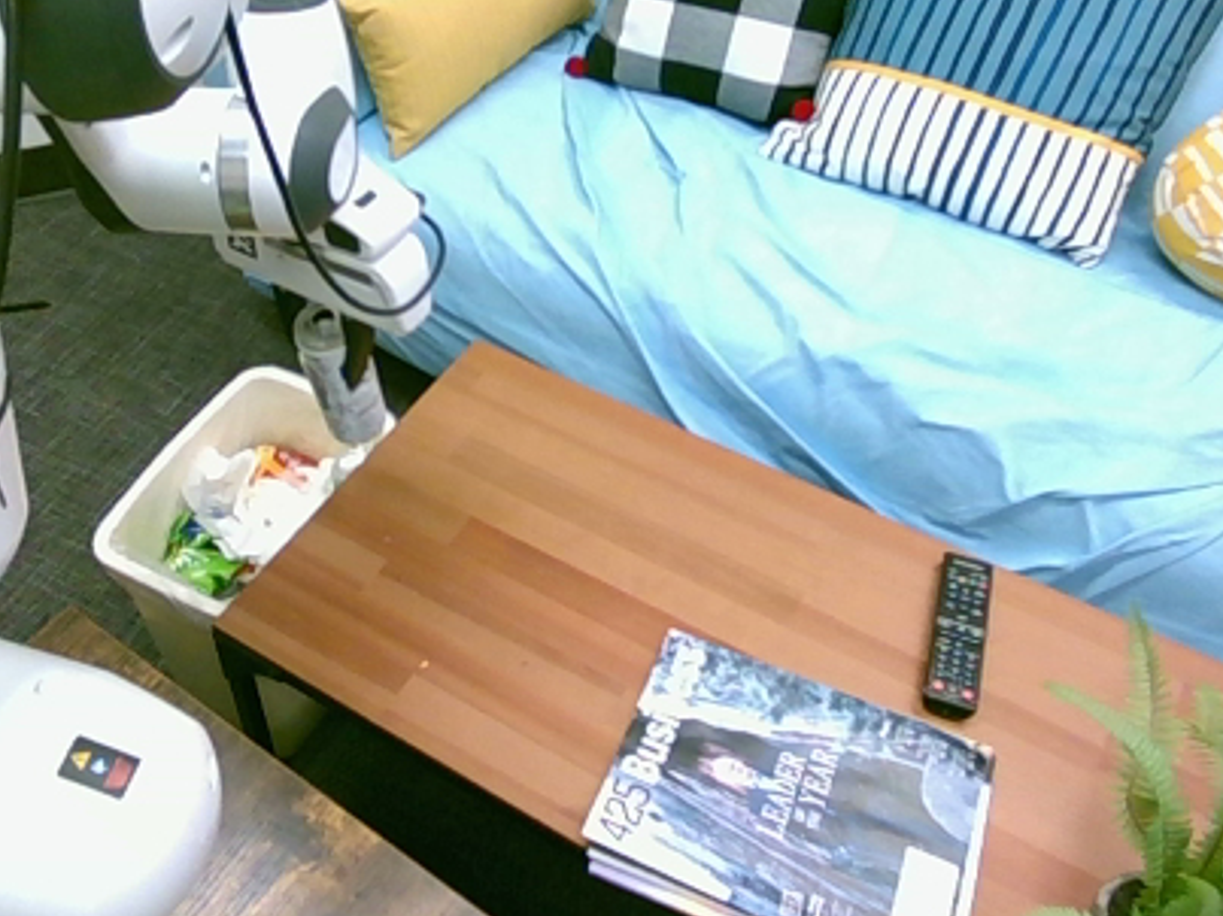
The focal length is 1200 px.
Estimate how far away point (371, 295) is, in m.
0.928
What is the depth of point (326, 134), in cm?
76.9
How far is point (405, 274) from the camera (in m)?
0.902
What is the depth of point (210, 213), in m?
0.782
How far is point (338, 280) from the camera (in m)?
0.942
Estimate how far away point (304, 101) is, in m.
0.773
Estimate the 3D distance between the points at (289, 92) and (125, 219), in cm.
13.8
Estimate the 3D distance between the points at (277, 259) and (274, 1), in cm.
23.2
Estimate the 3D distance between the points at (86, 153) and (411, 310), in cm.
28.2
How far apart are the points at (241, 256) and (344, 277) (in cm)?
11.6
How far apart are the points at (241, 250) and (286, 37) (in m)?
0.246
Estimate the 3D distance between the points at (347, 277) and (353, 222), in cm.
6.7
